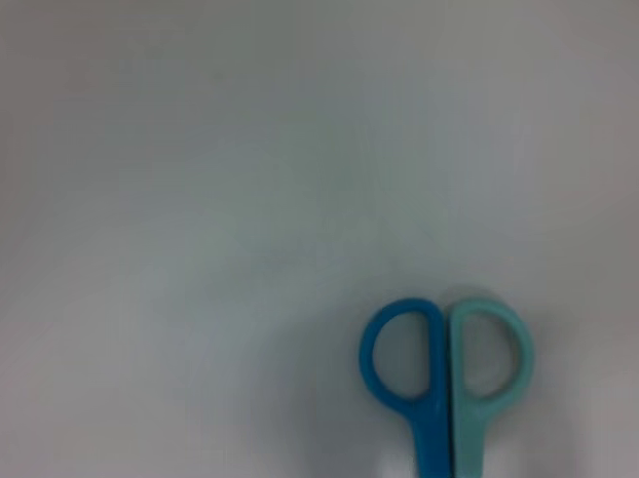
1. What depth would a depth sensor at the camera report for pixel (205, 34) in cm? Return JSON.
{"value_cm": 20.4}
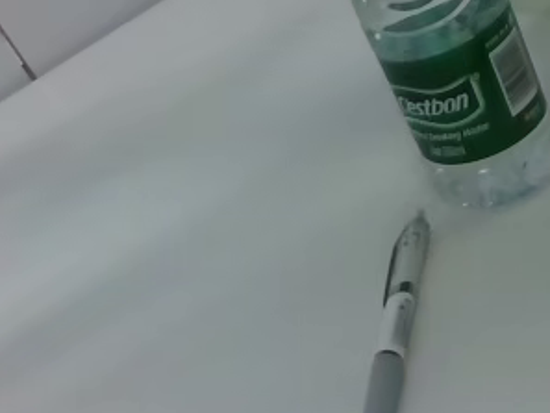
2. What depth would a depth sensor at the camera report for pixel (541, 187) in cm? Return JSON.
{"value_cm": 47.7}
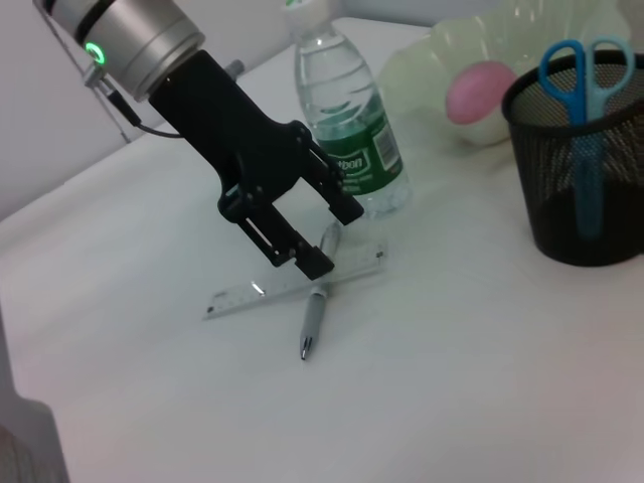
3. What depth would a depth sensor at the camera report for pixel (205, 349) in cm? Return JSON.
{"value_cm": 45.3}
